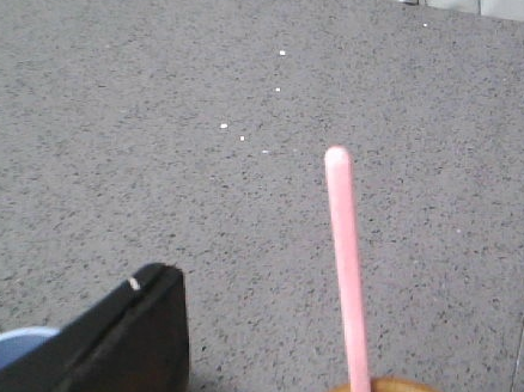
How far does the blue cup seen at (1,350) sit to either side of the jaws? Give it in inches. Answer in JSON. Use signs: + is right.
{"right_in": -5.9}

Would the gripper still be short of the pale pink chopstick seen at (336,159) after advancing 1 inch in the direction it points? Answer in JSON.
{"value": true}

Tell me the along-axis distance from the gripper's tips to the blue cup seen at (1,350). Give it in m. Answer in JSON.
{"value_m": 0.108}

